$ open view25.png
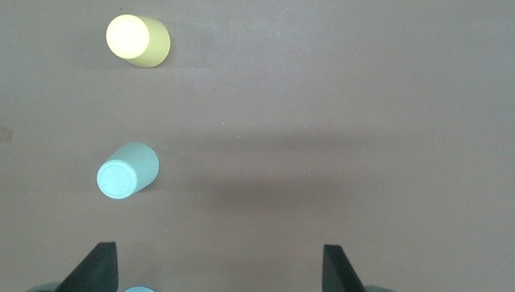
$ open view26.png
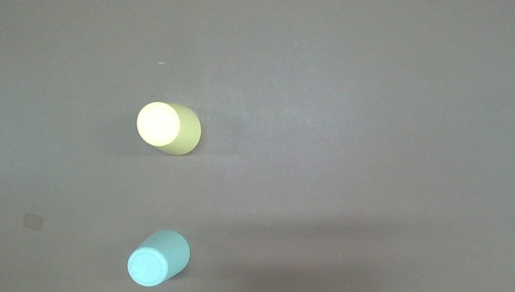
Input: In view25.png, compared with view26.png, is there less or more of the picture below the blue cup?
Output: more
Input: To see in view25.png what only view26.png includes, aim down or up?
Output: up
